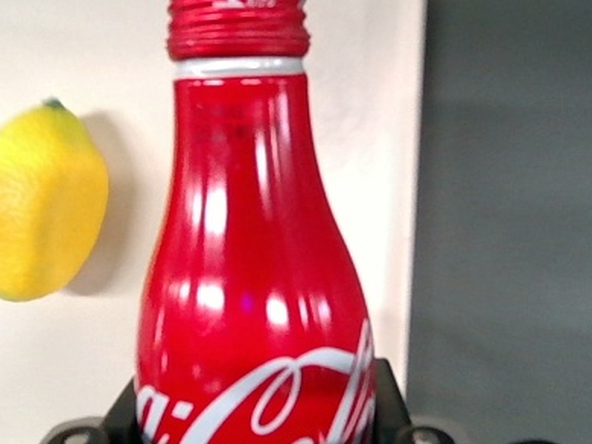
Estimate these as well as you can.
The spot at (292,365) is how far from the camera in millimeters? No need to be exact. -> around 104 millimeters
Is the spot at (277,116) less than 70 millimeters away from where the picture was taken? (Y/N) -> N
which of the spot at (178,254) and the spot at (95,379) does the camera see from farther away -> the spot at (95,379)
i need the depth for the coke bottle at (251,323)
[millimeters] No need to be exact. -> around 103 millimeters
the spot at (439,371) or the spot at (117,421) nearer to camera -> the spot at (117,421)
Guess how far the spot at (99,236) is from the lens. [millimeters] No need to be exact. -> around 280 millimeters
